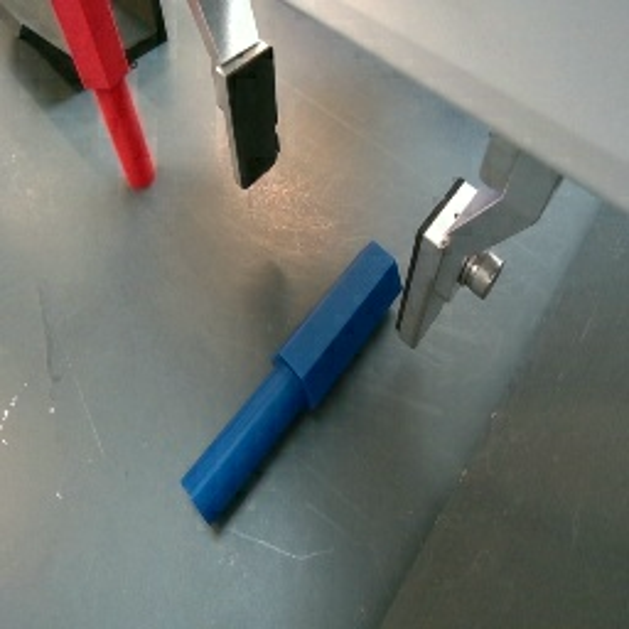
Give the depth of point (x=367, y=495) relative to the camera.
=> It's about 13.4 centimetres away.
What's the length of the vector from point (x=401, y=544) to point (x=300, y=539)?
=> Around 3.4 centimetres, point to point.
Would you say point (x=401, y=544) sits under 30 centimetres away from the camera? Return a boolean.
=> True
